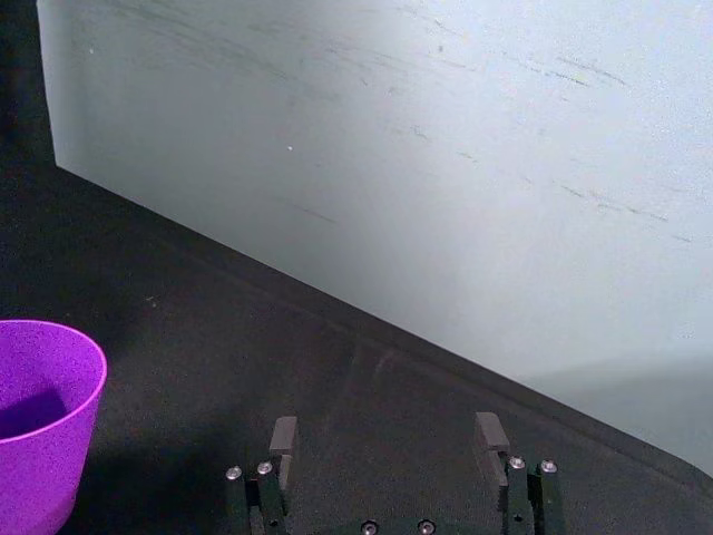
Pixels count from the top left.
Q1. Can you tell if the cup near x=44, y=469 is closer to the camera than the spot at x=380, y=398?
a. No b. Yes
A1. b.

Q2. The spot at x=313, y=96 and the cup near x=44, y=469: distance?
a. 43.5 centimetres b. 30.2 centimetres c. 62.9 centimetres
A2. c.

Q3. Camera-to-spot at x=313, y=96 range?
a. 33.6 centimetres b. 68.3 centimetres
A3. b.

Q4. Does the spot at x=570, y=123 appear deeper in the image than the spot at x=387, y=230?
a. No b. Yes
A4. a.

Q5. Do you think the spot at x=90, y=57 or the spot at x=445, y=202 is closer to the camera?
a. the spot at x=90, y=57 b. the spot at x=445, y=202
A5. b.

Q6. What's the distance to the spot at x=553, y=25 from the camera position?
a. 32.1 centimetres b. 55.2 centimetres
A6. b.

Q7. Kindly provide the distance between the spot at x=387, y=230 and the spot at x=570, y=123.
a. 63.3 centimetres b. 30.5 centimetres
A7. b.

